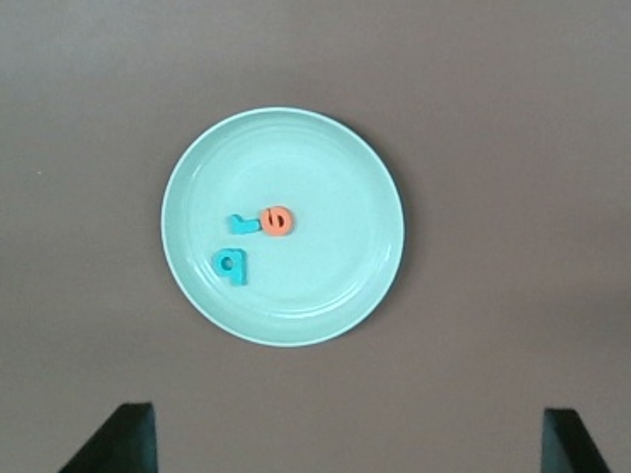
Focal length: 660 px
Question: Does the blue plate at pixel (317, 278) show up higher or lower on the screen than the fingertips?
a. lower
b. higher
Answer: b

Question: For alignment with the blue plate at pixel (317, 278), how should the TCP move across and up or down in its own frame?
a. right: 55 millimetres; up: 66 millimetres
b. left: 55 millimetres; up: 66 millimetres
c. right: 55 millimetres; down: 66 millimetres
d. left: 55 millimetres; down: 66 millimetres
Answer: d

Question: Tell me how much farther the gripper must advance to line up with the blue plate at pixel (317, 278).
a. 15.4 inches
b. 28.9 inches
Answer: a

